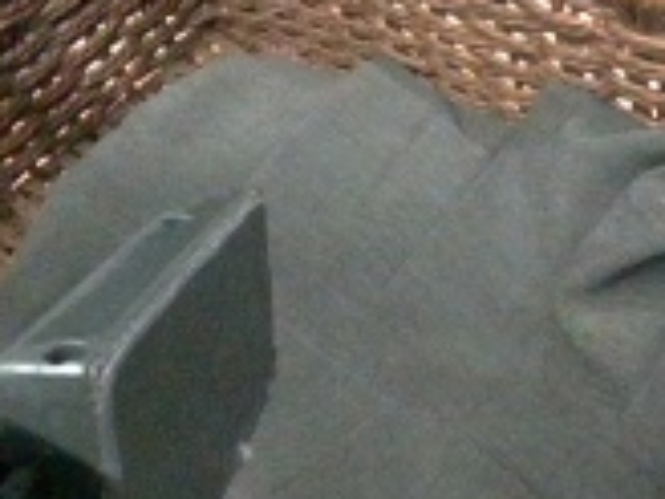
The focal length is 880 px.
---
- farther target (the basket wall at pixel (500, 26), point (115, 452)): The basket wall at pixel (500, 26)
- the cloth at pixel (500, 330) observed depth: 22.4 centimeters
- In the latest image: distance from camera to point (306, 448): 22.8 centimeters
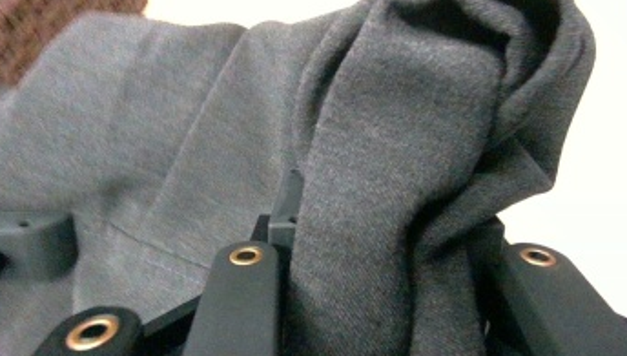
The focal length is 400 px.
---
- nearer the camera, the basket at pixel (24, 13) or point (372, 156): Point (372, 156)
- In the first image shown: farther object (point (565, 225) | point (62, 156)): Point (62, 156)
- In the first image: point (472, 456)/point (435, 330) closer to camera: Point (472, 456)
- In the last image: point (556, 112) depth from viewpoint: 7.0 centimeters
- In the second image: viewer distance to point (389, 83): 6.5 centimeters
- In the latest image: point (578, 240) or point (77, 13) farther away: Point (77, 13)
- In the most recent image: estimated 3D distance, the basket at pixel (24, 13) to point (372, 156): 29.6 centimeters
